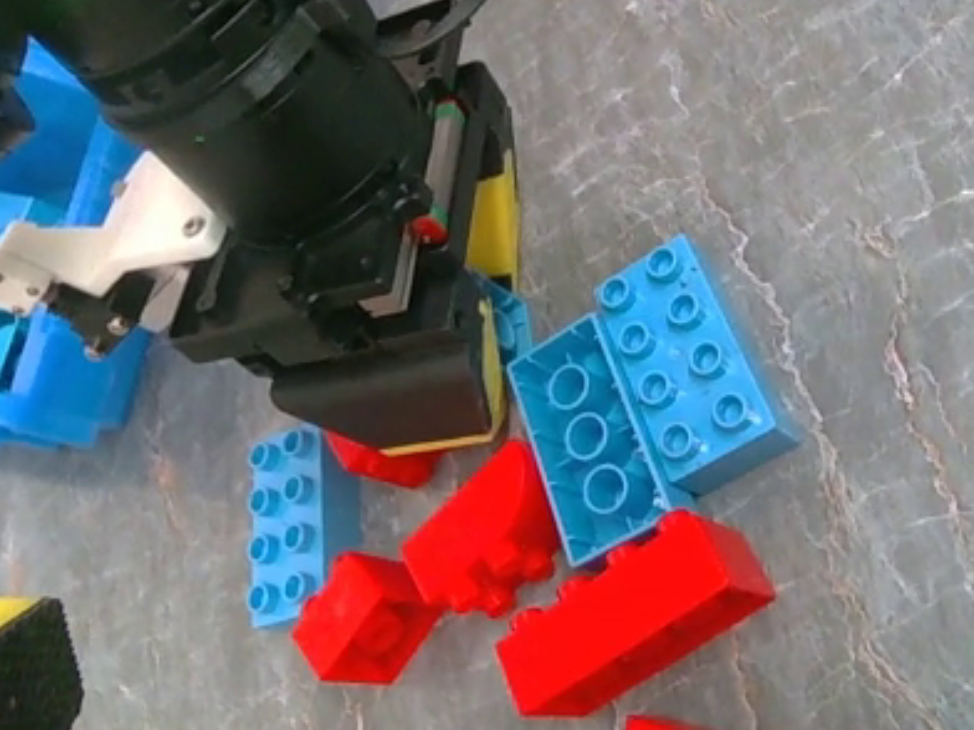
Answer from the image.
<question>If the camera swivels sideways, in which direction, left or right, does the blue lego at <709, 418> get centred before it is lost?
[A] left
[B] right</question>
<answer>[B] right</answer>
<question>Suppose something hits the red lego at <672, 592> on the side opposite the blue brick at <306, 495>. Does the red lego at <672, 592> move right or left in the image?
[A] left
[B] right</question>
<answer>[A] left</answer>
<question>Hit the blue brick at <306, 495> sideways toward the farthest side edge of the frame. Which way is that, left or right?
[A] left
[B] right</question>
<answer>[B] right</answer>
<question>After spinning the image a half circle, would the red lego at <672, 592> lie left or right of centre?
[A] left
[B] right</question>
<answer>[A] left</answer>
